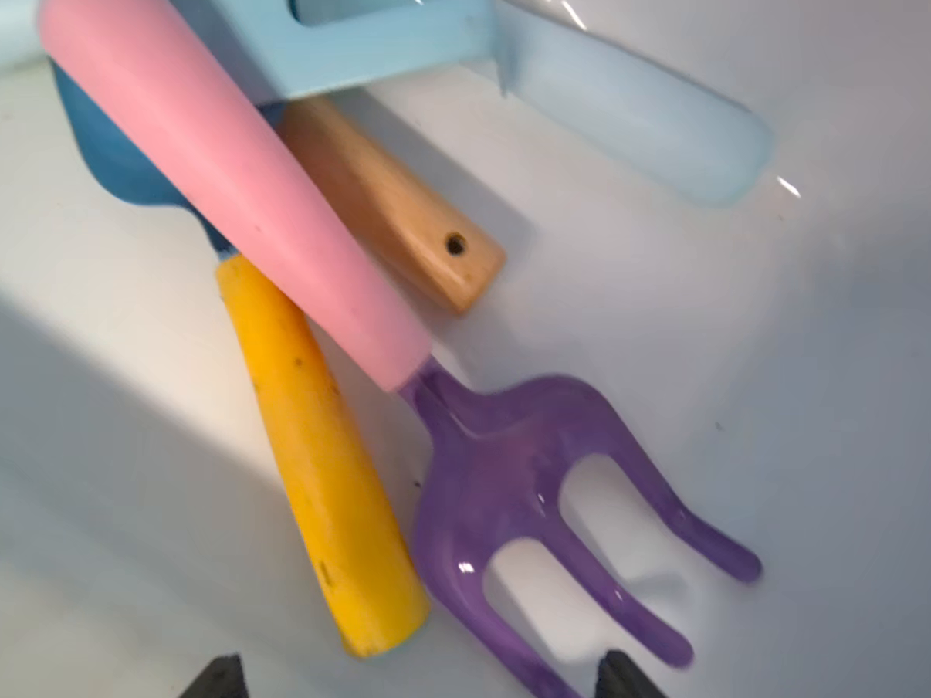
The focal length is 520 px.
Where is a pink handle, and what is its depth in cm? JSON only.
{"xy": [113, 31], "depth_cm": 10.0}
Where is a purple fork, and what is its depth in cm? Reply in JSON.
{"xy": [514, 439], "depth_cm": 14.5}
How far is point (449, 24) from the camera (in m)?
0.125
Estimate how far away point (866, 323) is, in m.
0.152
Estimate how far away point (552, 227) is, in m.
0.165
